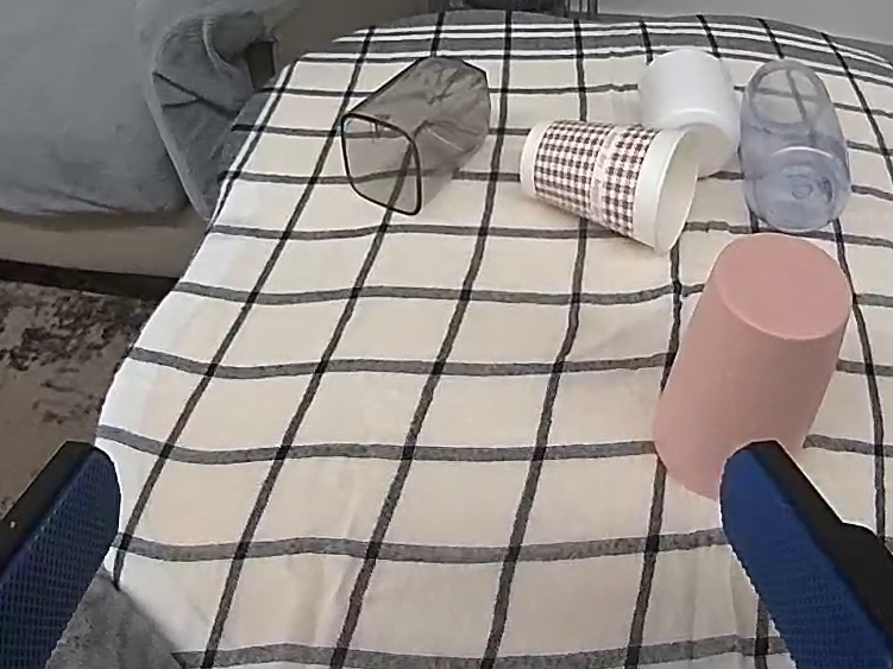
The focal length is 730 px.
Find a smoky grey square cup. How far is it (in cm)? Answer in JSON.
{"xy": [415, 137], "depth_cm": 42.3}
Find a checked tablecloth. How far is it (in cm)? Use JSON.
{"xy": [428, 385], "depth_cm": 36.6}
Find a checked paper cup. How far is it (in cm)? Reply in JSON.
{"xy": [611, 176], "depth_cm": 39.5}
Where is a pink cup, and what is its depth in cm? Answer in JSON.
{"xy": [756, 355], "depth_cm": 24.6}
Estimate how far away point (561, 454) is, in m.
0.328
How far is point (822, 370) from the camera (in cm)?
24.7
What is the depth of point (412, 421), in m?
0.351
